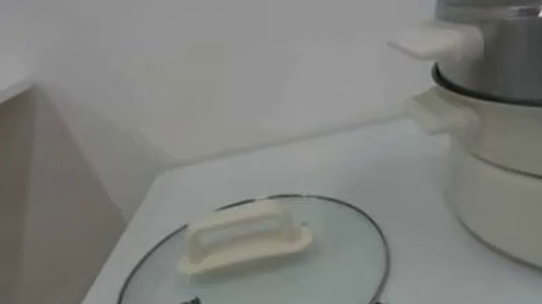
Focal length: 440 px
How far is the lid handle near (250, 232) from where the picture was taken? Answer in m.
It's roughly 0.437 m from the lens.

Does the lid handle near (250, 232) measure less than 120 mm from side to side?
yes

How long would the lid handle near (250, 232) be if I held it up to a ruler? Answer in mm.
Looks like 115 mm.

